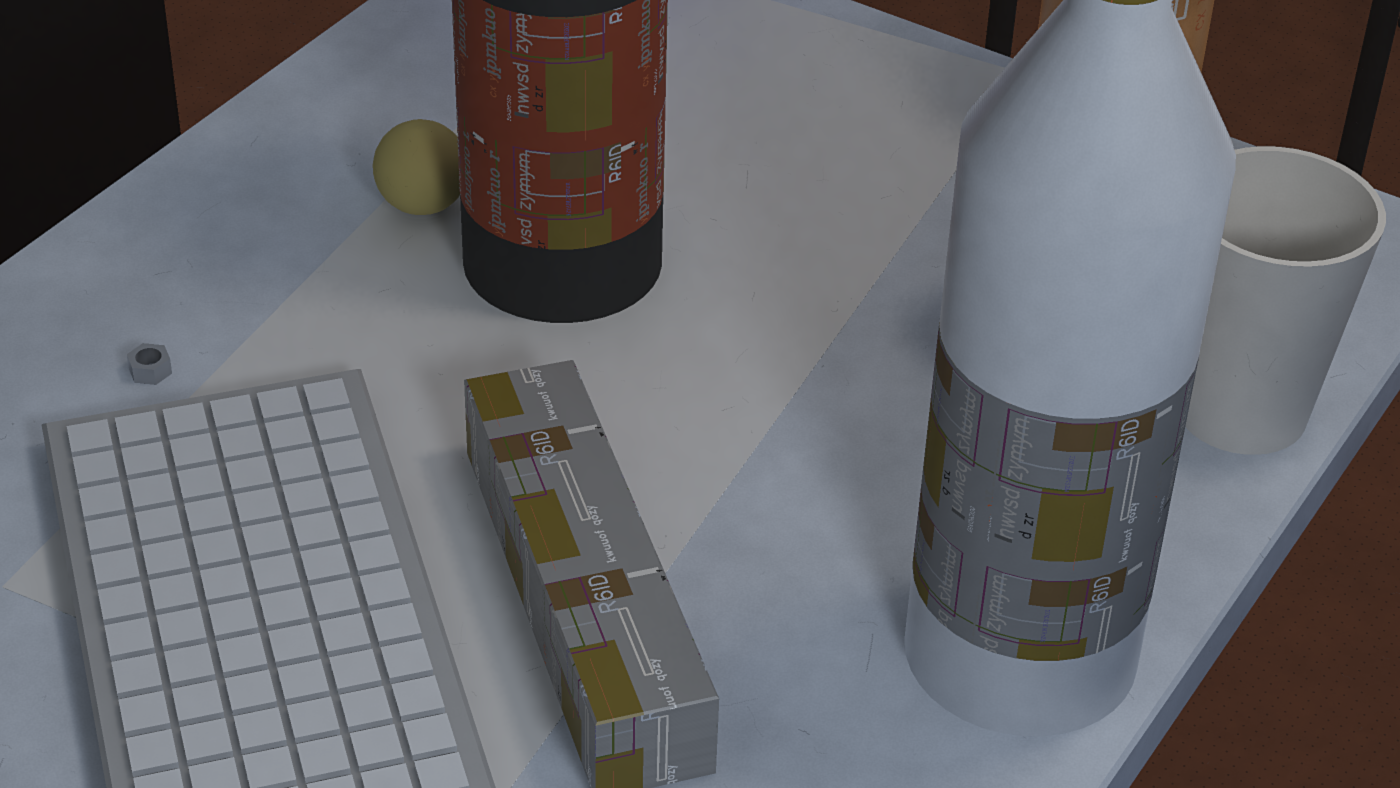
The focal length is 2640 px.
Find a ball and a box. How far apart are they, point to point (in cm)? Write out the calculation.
Ball: at (418, 167), depth: about 116.0 cm
Box: at (590, 581), depth: about 96.0 cm
Gap across the image: about 18.7 cm
Depth gap = 116.0 - 96.0 = 20.0 cm
Distance = sqrt(gap across the image^2 + depth gap^2) = sqrt(18.7^2 + 20.0^2) = 27.4 cm
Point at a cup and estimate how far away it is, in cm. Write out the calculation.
Location: (1278, 301)
Edge pixels: (1262, 453), (1316, 154)
Span in the image = sqrt((1316 - 1262)^2 + (453 - 154)^2) = 304 px
Physical span: about 12.3 cm
Distance from the camera = focal length * physical span / span in the image = 2640 * 12.3 / 304 = 106.8 cm
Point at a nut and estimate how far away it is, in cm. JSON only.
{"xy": [152, 358], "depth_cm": 110.7}
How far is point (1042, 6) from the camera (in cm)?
119.1
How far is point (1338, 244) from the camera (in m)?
1.065
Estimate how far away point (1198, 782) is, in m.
2.144
